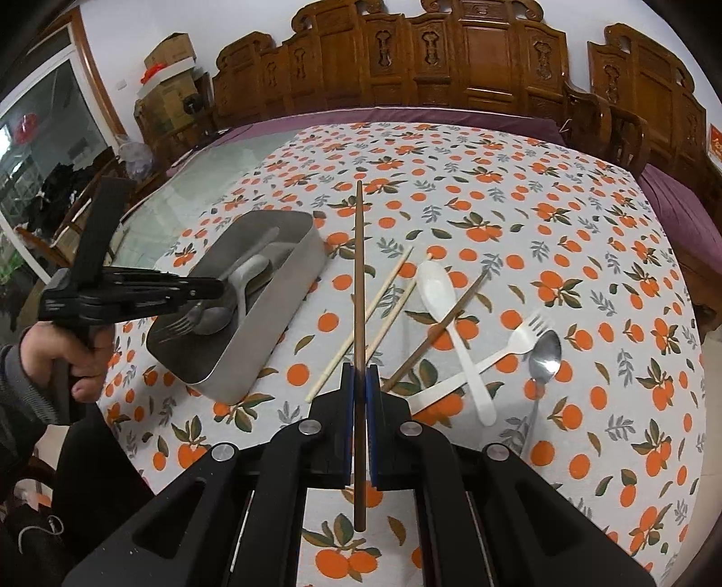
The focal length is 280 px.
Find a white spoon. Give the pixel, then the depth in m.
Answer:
[436,282], 0.248 m

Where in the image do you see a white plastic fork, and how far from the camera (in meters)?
(510,343), 0.210 meters

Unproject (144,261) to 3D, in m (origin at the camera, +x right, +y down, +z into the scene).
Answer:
(-0.446, -0.090, 0.445)

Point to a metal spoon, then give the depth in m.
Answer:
(544, 357), 0.191 m

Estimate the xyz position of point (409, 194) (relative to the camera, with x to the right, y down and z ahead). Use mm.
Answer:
(70, -154, 362)

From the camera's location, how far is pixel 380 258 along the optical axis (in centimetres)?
29.8

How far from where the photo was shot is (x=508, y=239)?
0.918 ft

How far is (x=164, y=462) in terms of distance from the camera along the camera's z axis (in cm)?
19.6

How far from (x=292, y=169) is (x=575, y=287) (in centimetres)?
51.3

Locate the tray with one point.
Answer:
(266, 330)

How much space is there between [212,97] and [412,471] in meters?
2.270

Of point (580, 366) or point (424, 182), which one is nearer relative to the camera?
point (580, 366)

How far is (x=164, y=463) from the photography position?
0.643ft

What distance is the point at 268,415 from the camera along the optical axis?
8.51 inches

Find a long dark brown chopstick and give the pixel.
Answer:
(359, 271)

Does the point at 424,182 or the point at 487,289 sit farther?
the point at 424,182

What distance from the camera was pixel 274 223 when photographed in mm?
321

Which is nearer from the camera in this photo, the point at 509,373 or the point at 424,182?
the point at 509,373

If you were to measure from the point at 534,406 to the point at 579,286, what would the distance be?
14.4cm

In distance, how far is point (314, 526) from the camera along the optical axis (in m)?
0.155

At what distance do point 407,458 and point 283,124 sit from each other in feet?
4.902

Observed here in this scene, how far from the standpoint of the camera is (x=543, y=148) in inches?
16.04
